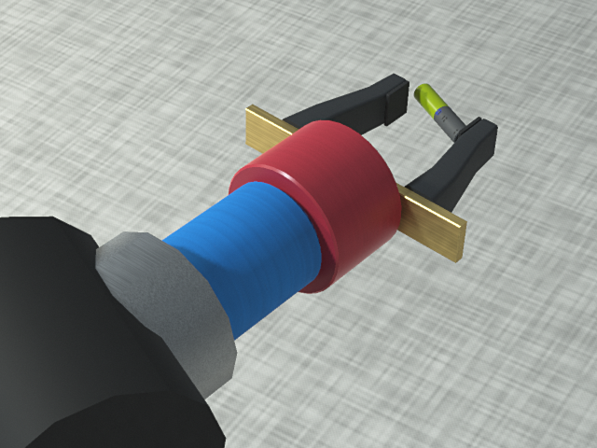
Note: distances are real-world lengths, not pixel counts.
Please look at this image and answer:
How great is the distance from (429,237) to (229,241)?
4.18 inches

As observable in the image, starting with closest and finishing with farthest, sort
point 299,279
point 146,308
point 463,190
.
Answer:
1. point 146,308
2. point 299,279
3. point 463,190

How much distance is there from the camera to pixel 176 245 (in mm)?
628

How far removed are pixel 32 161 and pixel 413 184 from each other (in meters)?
0.60

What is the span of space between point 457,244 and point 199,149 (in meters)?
0.57

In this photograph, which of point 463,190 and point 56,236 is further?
point 463,190

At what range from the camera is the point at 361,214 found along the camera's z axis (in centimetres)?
66.5

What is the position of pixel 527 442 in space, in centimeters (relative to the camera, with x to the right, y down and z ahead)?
(15.4, 14.7, 97.4)

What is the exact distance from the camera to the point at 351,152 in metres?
0.67

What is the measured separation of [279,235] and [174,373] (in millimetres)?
106

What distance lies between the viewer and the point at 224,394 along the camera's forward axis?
101.7cm

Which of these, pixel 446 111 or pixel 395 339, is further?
pixel 395 339

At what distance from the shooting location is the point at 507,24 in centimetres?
133.1

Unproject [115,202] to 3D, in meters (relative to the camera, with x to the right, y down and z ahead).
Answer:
(-0.148, -0.018, 1.172)

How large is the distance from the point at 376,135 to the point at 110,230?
0.786 ft

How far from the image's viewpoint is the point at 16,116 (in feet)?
4.13

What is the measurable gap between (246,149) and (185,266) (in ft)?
2.02

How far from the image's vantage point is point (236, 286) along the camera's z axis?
0.62 m

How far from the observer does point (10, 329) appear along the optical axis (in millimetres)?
552

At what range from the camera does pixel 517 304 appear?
1.07 meters

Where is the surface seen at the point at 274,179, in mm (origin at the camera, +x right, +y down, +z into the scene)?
(-11, -20, 661)

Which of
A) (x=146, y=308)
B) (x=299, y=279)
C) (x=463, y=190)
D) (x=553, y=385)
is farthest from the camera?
(x=553, y=385)
